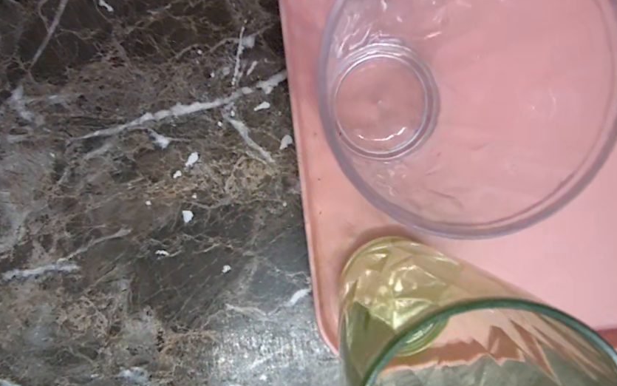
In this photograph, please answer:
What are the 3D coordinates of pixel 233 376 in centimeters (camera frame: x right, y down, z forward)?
(-4.6, 10.0, 29.5)

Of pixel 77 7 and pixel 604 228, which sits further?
pixel 604 228

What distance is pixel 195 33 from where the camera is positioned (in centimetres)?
27.3

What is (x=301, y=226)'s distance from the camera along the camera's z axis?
28.8 centimetres

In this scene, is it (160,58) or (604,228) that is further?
(604,228)

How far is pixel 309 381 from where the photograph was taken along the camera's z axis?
29.7cm

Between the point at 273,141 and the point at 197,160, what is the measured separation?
0.045 m

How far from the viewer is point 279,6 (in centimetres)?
27.4

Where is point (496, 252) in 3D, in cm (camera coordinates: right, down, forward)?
(10.1, 3.0, 29.2)

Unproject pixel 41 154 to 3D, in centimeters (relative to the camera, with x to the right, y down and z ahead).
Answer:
(-15.8, -2.2, 27.5)

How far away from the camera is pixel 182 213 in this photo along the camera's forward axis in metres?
0.283

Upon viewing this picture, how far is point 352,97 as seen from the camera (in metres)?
0.278

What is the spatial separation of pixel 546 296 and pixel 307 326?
0.132 metres

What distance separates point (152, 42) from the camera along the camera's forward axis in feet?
0.894

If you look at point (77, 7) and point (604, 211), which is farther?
point (604, 211)

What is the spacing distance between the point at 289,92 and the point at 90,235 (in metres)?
0.140

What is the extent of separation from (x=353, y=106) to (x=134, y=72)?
12.5 cm

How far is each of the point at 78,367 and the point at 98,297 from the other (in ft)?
0.138

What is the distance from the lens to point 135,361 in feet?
0.954

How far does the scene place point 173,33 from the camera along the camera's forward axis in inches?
10.73

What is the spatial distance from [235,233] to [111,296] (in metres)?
0.082
